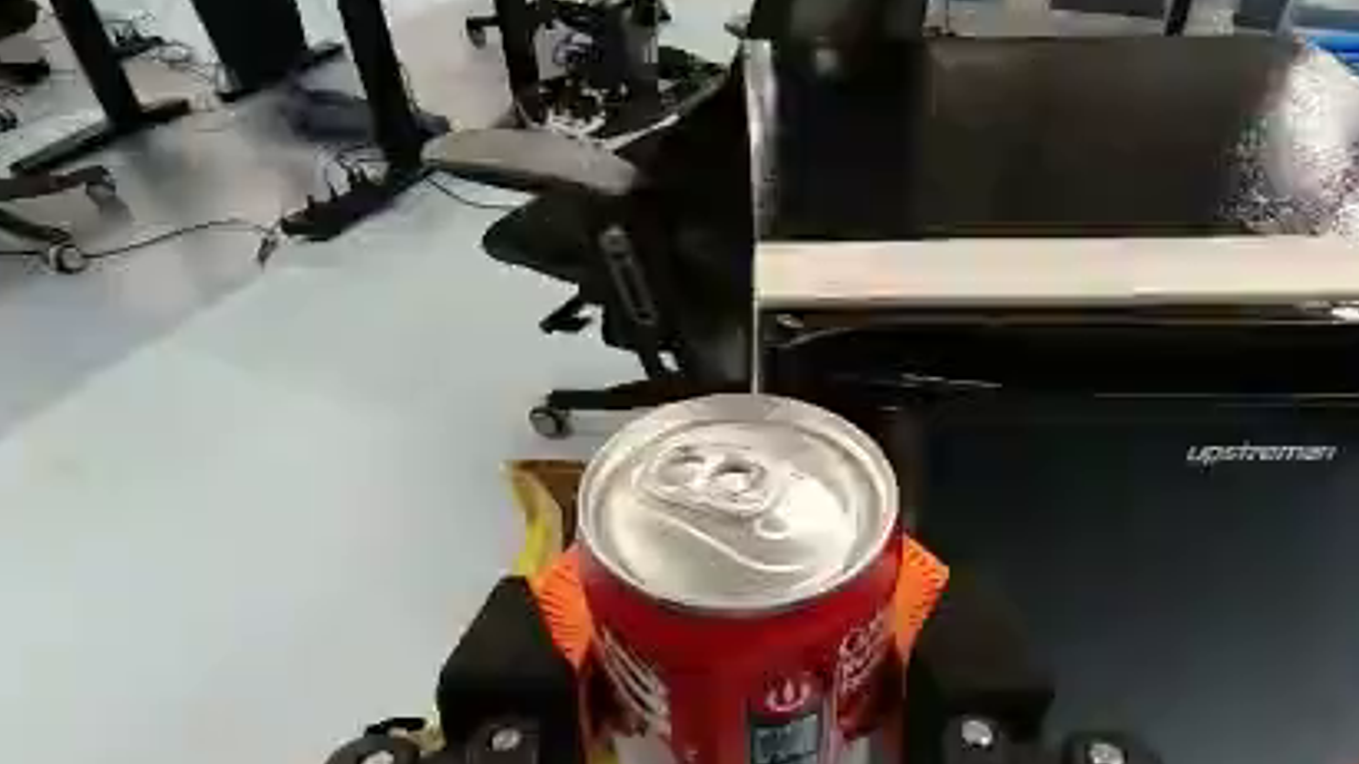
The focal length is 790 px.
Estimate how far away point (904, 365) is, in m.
0.354
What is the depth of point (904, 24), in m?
0.873
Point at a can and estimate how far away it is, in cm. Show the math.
Location: (735, 514)
Edges: (596, 656), (891, 656)
Span in the image = 891 - 596 = 295 px
True span ≈ 5.3 cm
Distance from the camera = focal length × true span / span in the image = 790 × 5.3 / 295 = 14.2 cm
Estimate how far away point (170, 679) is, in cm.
108.4
